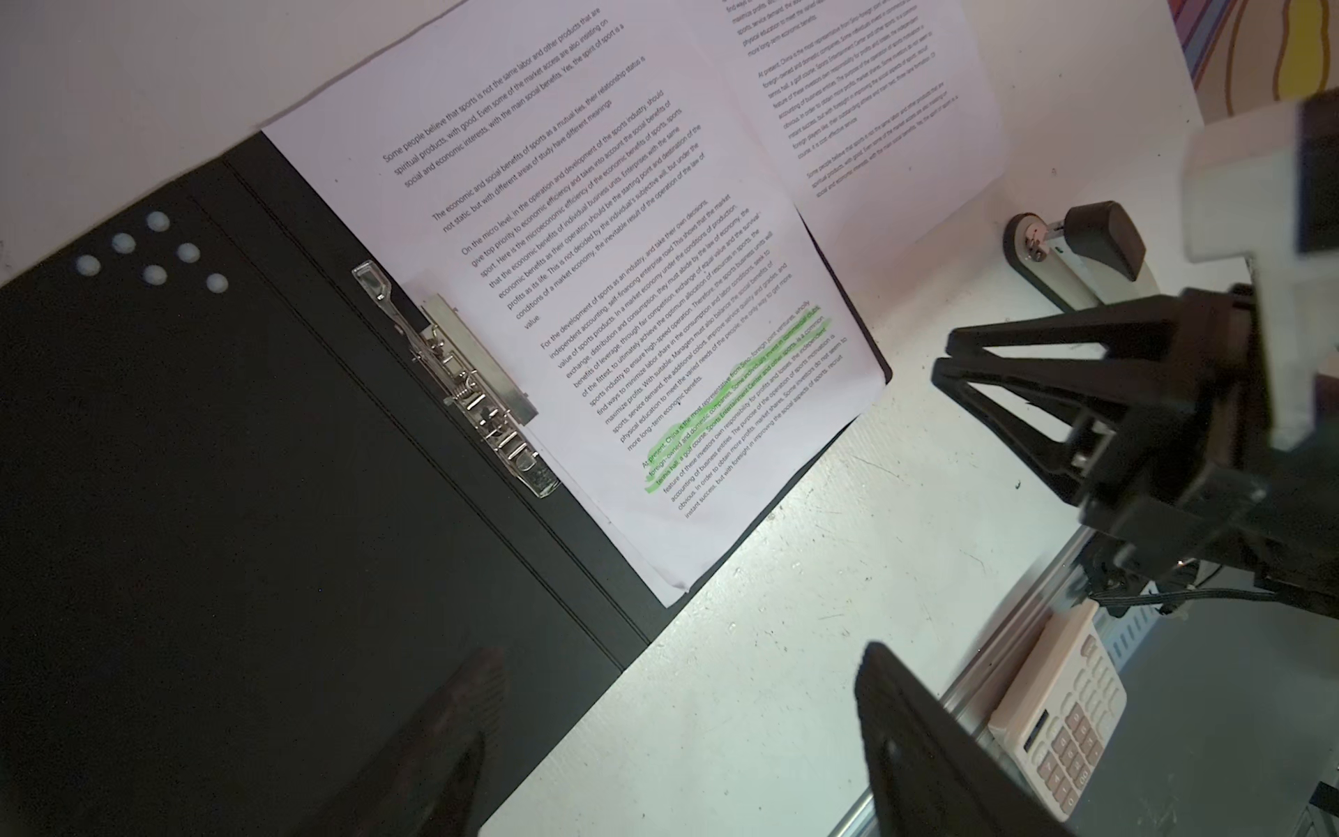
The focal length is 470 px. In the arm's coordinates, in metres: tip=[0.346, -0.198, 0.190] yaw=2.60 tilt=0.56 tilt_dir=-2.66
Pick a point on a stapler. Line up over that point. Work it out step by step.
Stapler: pixel (1072, 246)
Where the gripper would land: (569, 513)
Offset right in the image ≈ 0.345 m
Offset up in the image ≈ 0.161 m
Image right, in the arm's axes = (cos(yaw), sin(yaw)) = (cos(2.60), sin(2.60)) = (-0.857, 0.516)
Image up, in the arm's axes = (-sin(yaw), cos(yaw)) = (-0.516, -0.857)
Move = offset right × image right + offset up × image up = 0.345 × (-0.857, 0.516) + 0.161 × (-0.516, -0.857) = (-0.379, 0.040) m
Target = tip + move = (0.346, -0.198) + (-0.379, 0.040) = (-0.033, -0.158) m
Length of the move = √((-0.379)² + 0.040²) = 0.381 m
Lined up before moving (within 0.02 m)? 0.381 ≥ 0.02, so no
